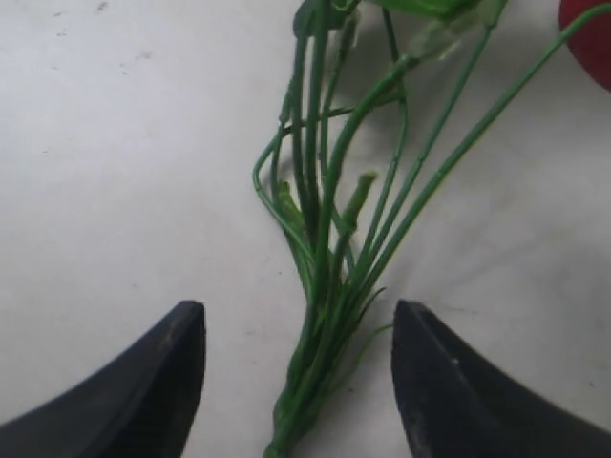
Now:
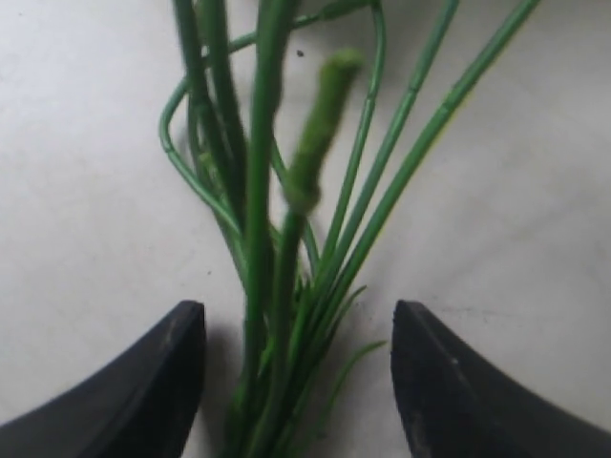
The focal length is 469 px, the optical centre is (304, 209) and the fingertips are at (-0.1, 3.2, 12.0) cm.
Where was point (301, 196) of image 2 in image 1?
[349, 228]
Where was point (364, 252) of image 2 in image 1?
[383, 264]
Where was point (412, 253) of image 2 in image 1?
[422, 266]
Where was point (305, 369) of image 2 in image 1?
[342, 336]
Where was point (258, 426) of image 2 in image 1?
[308, 372]
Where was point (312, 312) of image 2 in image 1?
[347, 301]
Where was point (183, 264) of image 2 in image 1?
[262, 266]
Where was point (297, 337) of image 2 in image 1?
[337, 317]
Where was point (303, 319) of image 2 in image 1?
[341, 305]
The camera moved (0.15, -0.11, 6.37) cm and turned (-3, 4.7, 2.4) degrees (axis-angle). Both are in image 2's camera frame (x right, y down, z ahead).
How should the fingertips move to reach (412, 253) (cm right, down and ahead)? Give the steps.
Same point in image 1: (422, 266)
Lens distortion: small
With the camera's turn undone = (422, 266) rotated by (3, -4.7, -2.4) degrees = (383, 236)
Parallax in x = 383 - 412 = -29 px
Pixels from centre = 383 - 304 = 79 px
Depth = (focal length · move right - pixels from centre · move ahead) / parallax = (469 · 0.15 - 79 · 6.37) / (-29) = (70.35 - 503.23) / (-29) = -432.88 / (-29) = 14.9 cm
Right of the camera = (x - centre x) · depth / focal length = (412 - 304) · 14.9 / 469 = 3.4 cm
Down from the camera = (y - centre y) · depth / focal length = (253 - 209) · 14.9 / 469 = 1.4 cm
Offset = (right, down, depth) - fingertips = (3.4, 1.4, 14.9) - (-0.1, 3.2, 12.0) = (3.5, -1.8, 2.9) cm
Between the fingers? no
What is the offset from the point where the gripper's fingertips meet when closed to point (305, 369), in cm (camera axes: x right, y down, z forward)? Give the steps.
Same point in image 1: (342, 336)
Lens distortion: small
With the camera's turn undone = (342, 336) rotated by (3, -4.7, -2.4) degrees = (308, 309)
Parallax in y = 309 - 369 = -60 px
Pixels from centre = 309 - 209 = 100 px
Depth = (focal length · move down - pixels from centre · move ahead) / parallax = (469 · (-0.11) - 100 · 6.37) / (-60) = (-51.59 - 637) / (-60) = -688.59 / (-60) = 11.5 cm
Right of the camera = (x - centre x) · depth / focal length = (305 - 304) · 11.5 / 469 = 0.0 cm
Down from the camera = (y - centre y) · depth / focal length = (369 - 209) · 11.5 / 469 = 3.9 cm
Offset = (right, down, depth) - fingertips = (0.0, 3.9, 11.5) - (-0.1, 3.2, 12.0) = (0.1, 0.7, -0.5) cm
Between the fingers? yes
